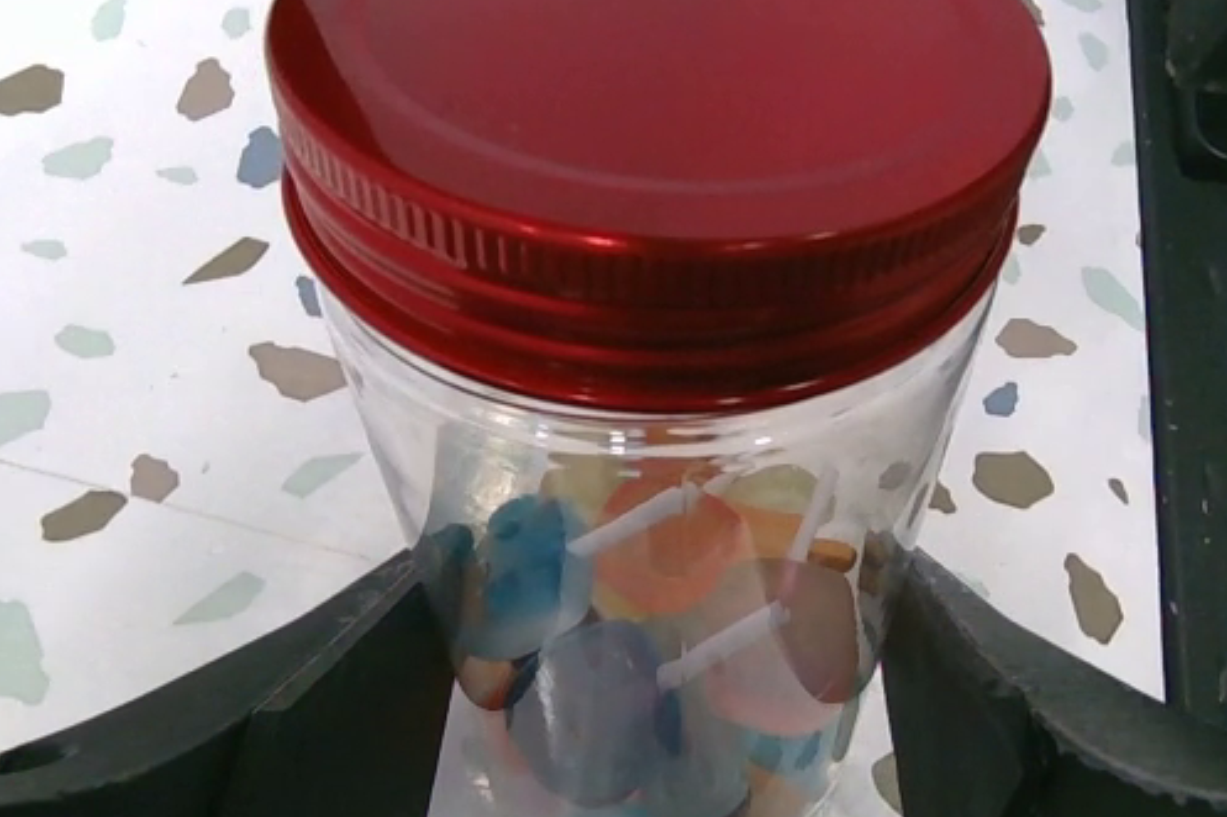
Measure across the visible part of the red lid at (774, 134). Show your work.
Actual size ≈ 5.2 cm
Endpoints: (285, 134), (1038, 134)
Size in pixels = 1038 − 285 = 753 px
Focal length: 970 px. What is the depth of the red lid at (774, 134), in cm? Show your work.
Depth = focal length × actual size ÷ size in pixels = 970 × 5.2 ÷ 753 = 6.7 cm
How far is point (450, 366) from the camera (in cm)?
6.7
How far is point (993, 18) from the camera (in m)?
0.078
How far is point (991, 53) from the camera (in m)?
0.074
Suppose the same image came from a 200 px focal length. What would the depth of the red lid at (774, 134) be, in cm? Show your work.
Depth = focal length × actual size ÷ size in pixels = 200 × 5.2 ÷ 753 = 1.4 cm
